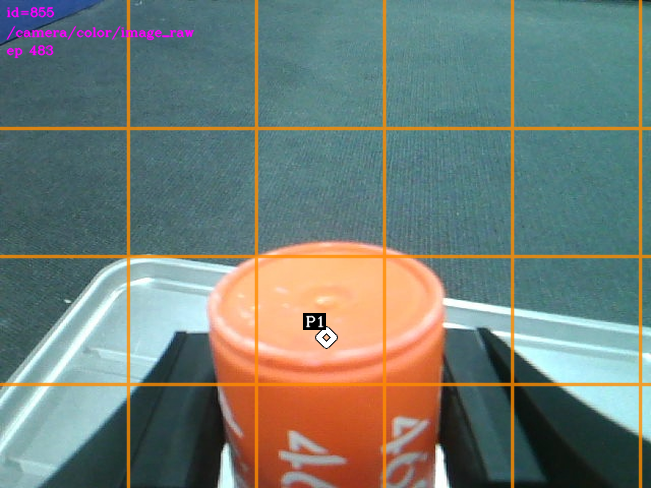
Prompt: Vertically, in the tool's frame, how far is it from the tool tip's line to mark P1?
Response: up by 28 millimeters

